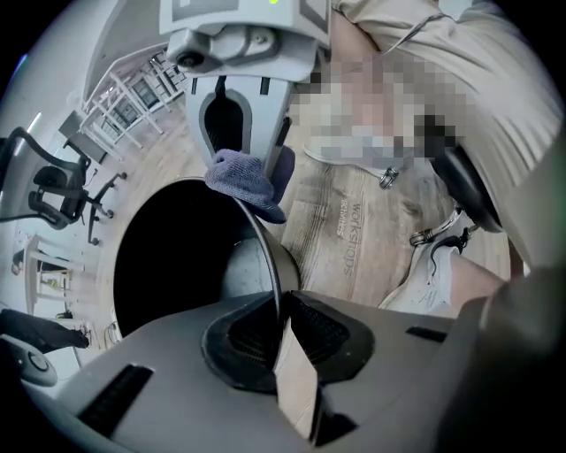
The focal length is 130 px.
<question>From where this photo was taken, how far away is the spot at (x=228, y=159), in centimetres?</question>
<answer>9.3cm</answer>
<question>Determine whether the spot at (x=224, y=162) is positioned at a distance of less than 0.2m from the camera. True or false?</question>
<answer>True</answer>
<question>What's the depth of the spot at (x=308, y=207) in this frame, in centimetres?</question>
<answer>36.2cm</answer>
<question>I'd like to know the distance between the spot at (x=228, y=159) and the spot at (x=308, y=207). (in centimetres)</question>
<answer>29.0cm</answer>
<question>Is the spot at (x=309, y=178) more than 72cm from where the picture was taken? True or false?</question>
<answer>False</answer>
